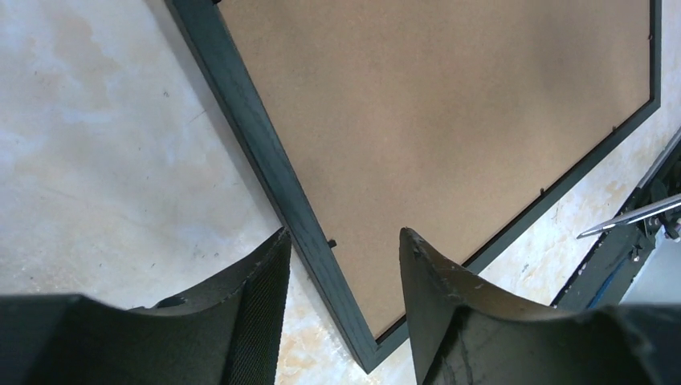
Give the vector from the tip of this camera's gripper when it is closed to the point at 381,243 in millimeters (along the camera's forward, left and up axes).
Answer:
(78, -23, -14)

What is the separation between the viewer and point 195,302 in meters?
0.07

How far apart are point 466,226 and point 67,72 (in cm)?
25.2

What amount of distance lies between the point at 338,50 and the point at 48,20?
123mm

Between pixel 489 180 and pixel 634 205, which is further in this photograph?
pixel 634 205

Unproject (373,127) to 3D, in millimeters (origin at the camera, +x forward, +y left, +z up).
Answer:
(207, -16, 38)

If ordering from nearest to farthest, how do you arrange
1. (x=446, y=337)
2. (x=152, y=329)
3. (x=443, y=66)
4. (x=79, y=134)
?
(x=152, y=329)
(x=446, y=337)
(x=79, y=134)
(x=443, y=66)

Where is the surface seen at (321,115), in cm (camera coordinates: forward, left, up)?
(19.0, 1.3, 4.2)

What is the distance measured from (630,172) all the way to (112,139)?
1.707 feet

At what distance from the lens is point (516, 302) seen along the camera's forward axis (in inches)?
2.89

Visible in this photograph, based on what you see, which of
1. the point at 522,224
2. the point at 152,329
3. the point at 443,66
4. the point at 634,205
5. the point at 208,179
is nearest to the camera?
the point at 152,329

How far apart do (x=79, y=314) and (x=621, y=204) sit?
0.53 metres

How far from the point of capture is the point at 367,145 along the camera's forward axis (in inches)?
8.15

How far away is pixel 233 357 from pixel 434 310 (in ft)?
0.15

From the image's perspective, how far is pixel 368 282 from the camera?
22.7 cm

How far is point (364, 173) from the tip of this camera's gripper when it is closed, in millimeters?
69

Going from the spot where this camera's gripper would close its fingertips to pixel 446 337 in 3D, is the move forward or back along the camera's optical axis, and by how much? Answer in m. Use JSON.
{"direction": "back", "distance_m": 0.075}

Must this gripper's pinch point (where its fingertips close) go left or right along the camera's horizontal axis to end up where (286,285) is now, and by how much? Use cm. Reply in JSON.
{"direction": "left", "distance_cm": 2.2}

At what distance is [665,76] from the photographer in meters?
0.42

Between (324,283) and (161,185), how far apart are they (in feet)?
0.33

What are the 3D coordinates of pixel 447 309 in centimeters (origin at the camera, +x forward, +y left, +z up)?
(7.4, -2.2, -2.5)

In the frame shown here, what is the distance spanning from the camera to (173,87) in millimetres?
154

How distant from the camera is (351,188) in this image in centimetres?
20.7

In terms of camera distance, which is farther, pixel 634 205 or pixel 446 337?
pixel 634 205

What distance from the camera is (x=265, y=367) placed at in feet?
0.32

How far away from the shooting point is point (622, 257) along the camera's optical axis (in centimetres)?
44.0

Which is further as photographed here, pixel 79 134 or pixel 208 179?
pixel 208 179
